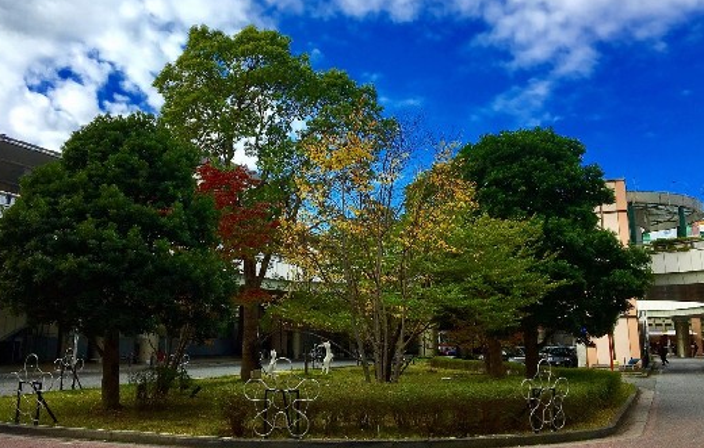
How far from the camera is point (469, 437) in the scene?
10.3 m

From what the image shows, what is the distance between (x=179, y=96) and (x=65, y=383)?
11574mm

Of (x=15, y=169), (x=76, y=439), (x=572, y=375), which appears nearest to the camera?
(x=76, y=439)

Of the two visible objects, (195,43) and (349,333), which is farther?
(195,43)

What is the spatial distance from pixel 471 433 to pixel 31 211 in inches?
379

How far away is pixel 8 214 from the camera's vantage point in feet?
43.7

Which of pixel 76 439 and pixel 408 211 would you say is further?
pixel 408 211

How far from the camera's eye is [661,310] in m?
63.6

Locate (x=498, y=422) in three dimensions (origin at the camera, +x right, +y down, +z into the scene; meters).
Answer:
(2.66, 3.60, 11.43)

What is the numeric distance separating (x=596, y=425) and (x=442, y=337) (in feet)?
44.4

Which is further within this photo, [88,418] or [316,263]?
[316,263]

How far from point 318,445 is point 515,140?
1430 centimetres

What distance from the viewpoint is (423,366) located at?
37519 millimetres

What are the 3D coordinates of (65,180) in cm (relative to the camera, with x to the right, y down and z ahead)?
(-611, -92, 1340)

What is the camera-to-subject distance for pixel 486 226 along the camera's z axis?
54.4 ft

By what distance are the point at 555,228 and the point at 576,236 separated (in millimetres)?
662

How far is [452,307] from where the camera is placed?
16.4m

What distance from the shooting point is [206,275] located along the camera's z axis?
13.4 m

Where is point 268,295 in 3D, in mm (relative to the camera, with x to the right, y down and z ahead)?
(-2631, 2267, 19895)

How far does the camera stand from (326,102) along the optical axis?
22.9 meters

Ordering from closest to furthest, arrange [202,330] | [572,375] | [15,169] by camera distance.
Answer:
[202,330], [572,375], [15,169]

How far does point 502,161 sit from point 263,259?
9.36 m

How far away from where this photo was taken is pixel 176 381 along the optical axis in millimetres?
16114
